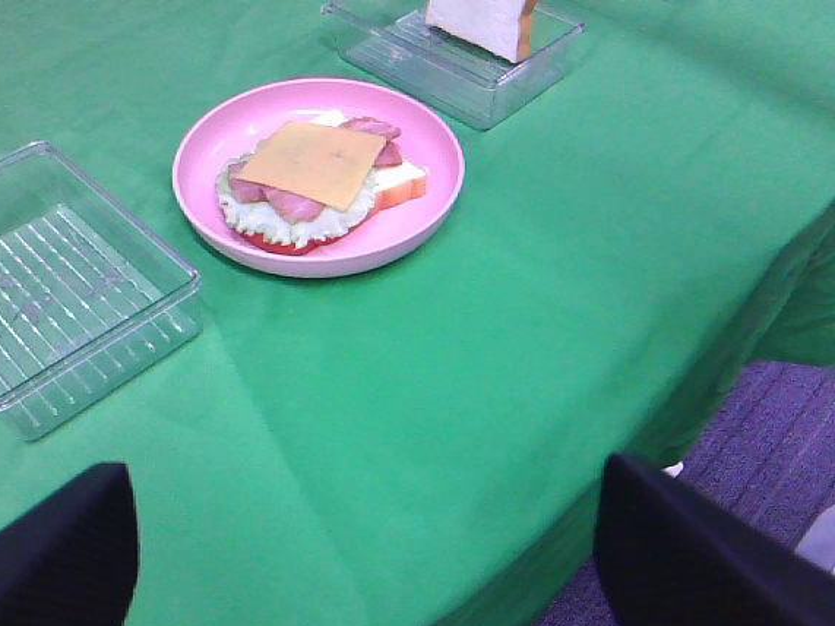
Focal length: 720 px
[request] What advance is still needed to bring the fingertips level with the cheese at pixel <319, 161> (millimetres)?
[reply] 423 millimetres.
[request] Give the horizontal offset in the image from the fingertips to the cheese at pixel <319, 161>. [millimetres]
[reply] 26 millimetres to the left.
